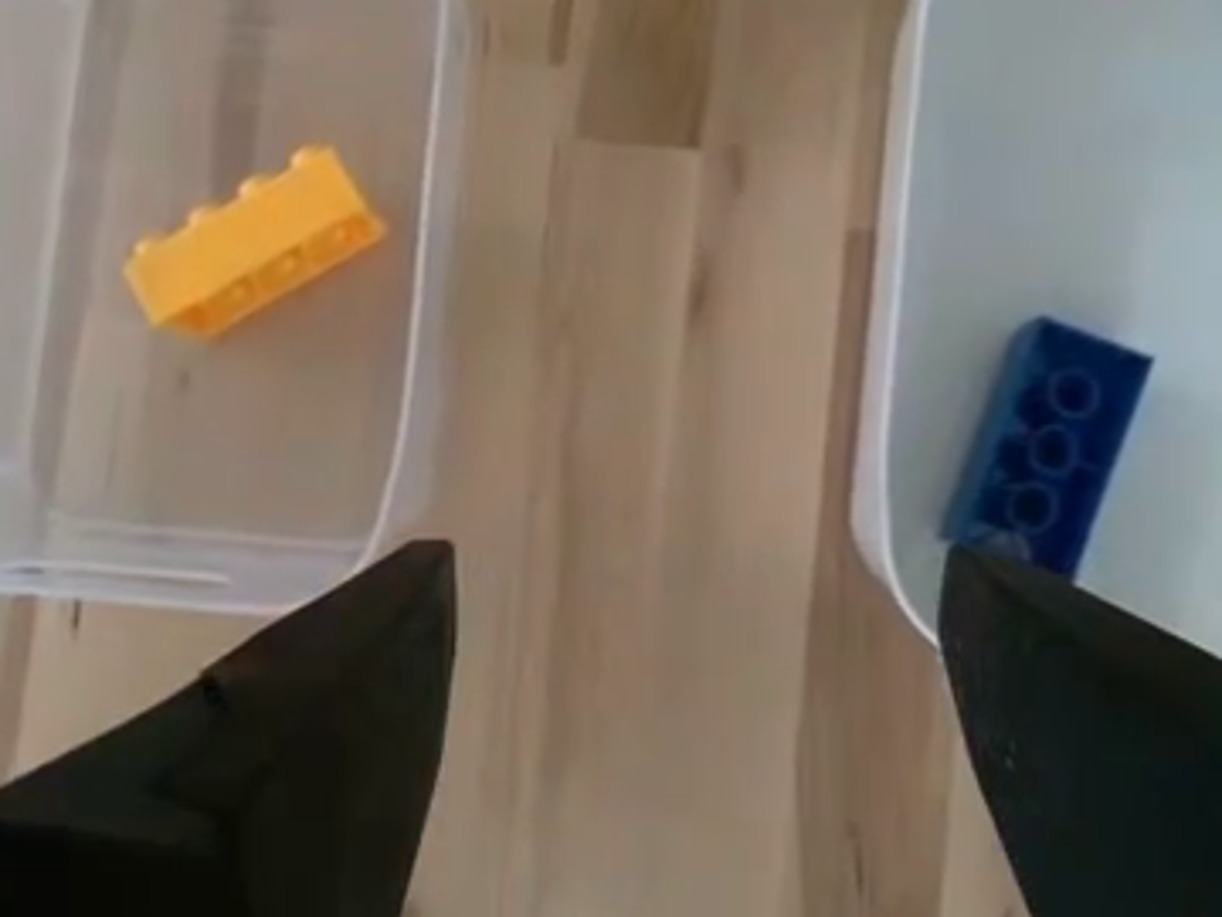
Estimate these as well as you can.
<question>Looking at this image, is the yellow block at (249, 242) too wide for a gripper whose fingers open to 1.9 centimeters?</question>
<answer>Yes.</answer>
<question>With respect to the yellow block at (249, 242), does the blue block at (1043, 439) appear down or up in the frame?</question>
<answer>Down.</answer>
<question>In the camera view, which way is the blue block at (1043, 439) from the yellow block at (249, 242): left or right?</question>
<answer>Right.</answer>
